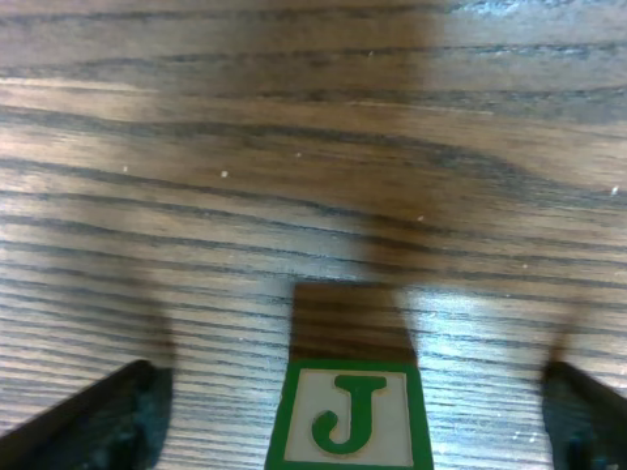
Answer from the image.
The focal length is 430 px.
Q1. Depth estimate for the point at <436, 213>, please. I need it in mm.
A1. 79 millimeters

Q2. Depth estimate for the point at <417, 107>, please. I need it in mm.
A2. 71 millimeters

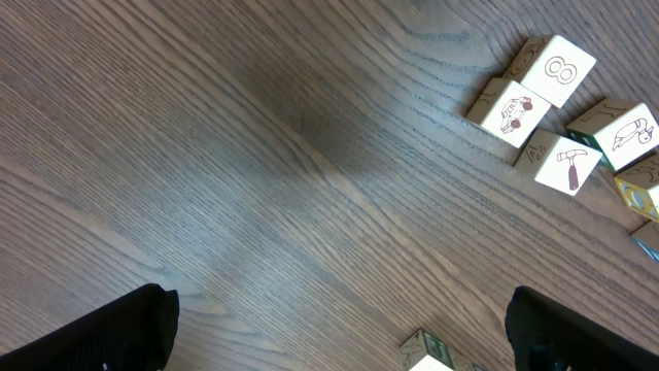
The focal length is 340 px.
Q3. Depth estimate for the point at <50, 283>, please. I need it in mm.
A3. 288 millimeters

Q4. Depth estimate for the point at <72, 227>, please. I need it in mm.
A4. 268 millimeters

